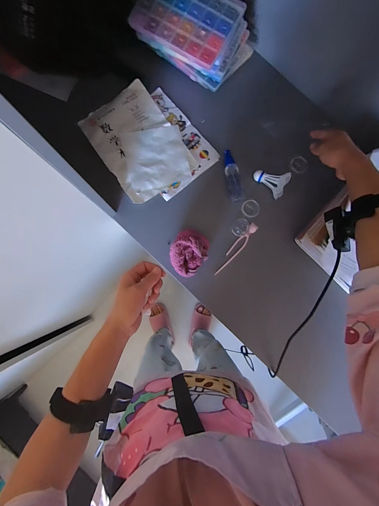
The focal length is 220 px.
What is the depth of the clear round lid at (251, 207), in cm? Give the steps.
Opposite edges: (240, 208), (260, 208)
True size ≈ 4.4 cm
Size in the image = 260 − 240 = 20 px
Depth = focal length × true size ÷ size in the image = 220 × 4.4 ÷ 20 = 48.4 cm
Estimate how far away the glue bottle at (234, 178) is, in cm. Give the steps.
Opposite edges: (227, 149), (237, 201)
True size ≈ 12.5 cm
Size in the image = √((237 − 227)² + (201 − 149)²) = 53 px
Depth = focal length × true size ÷ size in the image = 220 × 12.5 ÷ 53 = 51.9 cm
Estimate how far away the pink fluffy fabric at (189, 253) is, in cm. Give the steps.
Opposite edges: (189, 230), (189, 277)
True size ≈ 10.1 cm
Size in the image = 277 − 230 = 47 px
Depth = focal length × true size ÷ size in the image = 220 × 10.1 ÷ 47 = 47.3 cm
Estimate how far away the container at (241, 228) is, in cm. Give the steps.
Opposite edges: (239, 218), (238, 237)
True size ≈ 4.2 cm
Size in the image = √((239 − 238)² + (237 − 218)²) = 19 px
Depth = focal length × true size ÷ size in the image = 220 × 4.2 ÷ 19 = 48.6 cm
